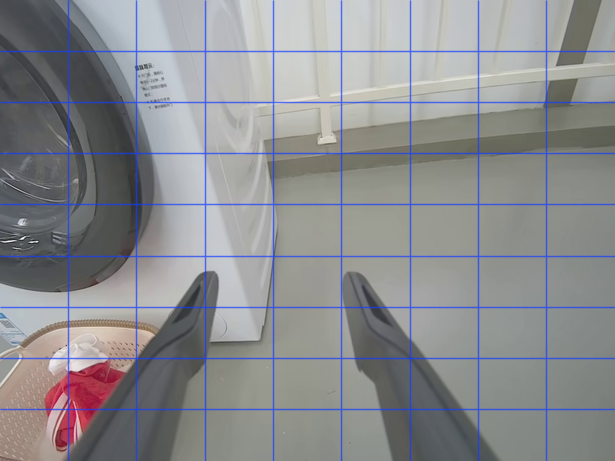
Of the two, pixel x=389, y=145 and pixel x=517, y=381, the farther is pixel x=389, y=145.
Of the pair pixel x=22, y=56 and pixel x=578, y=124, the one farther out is pixel x=578, y=124.
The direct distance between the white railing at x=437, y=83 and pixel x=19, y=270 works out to 138.8 cm.
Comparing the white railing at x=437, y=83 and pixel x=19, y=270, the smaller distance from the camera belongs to pixel x=19, y=270.
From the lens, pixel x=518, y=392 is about 51.9 cm away.
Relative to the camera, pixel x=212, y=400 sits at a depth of 53.1 cm.
